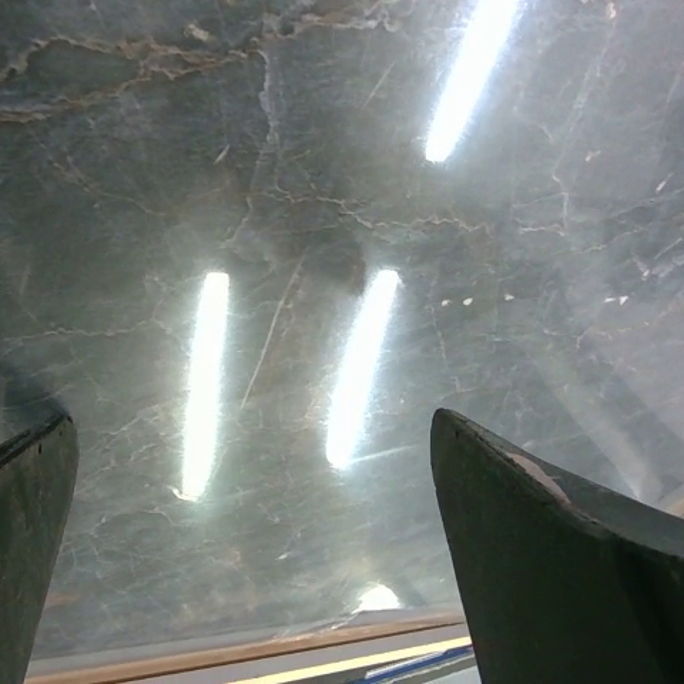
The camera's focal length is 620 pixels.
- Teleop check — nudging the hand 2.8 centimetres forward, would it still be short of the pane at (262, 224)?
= no
